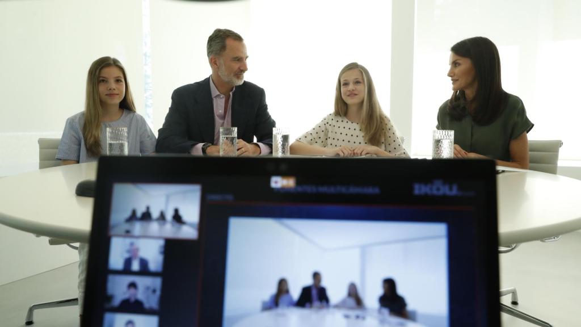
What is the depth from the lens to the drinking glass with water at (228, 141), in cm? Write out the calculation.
Opposite edges: (228, 127), (228, 155)
Physical span across the view ≈ 11.8 cm
Span in pixels = 155 - 127 = 28 px
Focal length ≈ 470 px
Depth = focal length · physical span / span in pixels = 470 · 11.8 / 28 = 198.1 cm
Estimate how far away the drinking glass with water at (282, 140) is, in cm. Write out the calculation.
Opposite edges: (281, 127), (281, 156)
Physical span across the view ≈ 12.3 cm
Span in pixels = 156 - 127 = 29 px
Depth = focal length · physical span / span in pixels = 470 · 12.3 / 29 = 199.3 cm
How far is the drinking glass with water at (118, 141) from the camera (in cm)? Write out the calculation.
Opposite edges: (117, 127), (117, 155)
Physical span across the view ≈ 10.3 cm
Span in pixels = 155 - 127 = 28 px
Depth = focal length · physical span / span in pixels = 470 · 10.3 / 28 = 172.9 cm
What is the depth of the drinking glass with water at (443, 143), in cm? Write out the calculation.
Opposite edges: (443, 129), (443, 158)
Physical span across the view ≈ 10.6 cm
Span in pixels = 158 - 129 = 29 px
Depth = focal length · physical span / span in pixels = 470 · 10.6 / 29 = 171.8 cm
